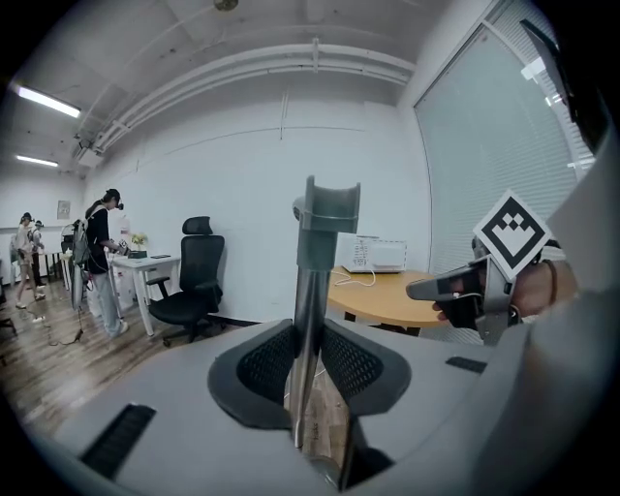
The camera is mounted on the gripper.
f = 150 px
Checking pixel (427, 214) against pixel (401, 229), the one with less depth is pixel (427, 214).
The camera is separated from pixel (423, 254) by four feet.
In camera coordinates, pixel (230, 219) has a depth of four feet.
